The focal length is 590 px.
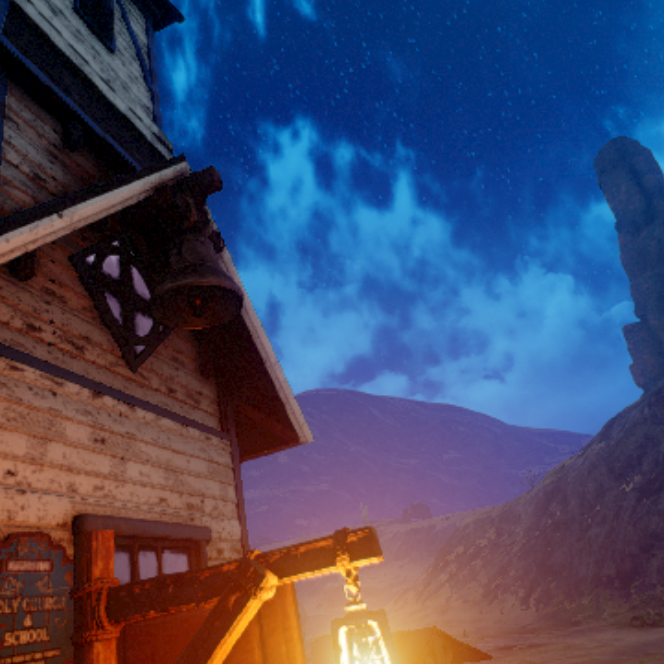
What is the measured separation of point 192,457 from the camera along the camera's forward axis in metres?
6.59

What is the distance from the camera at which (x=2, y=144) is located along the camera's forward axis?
5243 millimetres

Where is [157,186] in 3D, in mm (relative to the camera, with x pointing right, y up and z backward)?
(-1840, 1532, -6084)

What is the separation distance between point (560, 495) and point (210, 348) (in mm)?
44935

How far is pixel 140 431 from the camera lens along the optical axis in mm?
5802

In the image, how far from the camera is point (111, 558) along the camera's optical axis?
3.23 metres

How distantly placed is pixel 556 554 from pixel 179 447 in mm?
39483

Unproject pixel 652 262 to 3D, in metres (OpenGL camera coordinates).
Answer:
(31.83, 7.06, -59.17)

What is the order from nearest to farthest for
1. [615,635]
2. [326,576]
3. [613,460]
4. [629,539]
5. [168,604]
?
[168,604], [615,635], [629,539], [613,460], [326,576]

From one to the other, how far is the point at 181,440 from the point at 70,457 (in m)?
1.76

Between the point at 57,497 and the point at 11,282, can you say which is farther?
the point at 11,282

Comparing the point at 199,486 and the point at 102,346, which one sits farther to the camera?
the point at 199,486

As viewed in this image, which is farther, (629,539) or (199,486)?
(629,539)

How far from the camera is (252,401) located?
7.93 meters

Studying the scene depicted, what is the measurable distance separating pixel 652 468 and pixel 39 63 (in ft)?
142

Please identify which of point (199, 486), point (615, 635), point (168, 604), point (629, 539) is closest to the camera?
point (168, 604)

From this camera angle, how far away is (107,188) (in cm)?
504

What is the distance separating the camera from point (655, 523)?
3430 cm

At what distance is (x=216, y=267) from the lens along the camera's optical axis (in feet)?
19.8

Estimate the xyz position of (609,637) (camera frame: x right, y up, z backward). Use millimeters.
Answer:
(10706, -11763, -23459)

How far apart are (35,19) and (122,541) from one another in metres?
6.08

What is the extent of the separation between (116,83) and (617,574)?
36.7 meters

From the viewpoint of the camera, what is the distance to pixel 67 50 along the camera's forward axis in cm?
731
